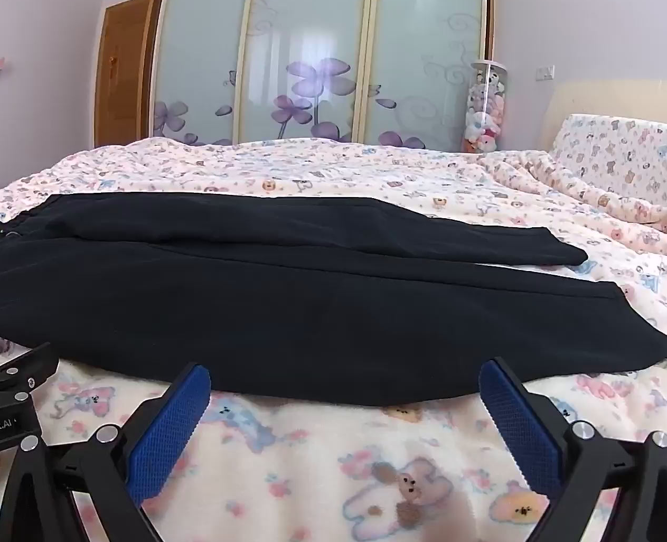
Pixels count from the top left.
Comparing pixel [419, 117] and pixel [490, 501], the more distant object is pixel [419, 117].
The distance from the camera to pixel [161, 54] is one thousand seven hundred eighty-eight millimetres.
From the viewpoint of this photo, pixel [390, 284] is two hundred sixty millimetres away.
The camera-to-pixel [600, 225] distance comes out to four hundred fifty-four millimetres.
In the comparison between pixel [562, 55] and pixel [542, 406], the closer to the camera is pixel [542, 406].
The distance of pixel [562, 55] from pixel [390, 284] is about one thousand seven hundred sixty-seven millimetres.
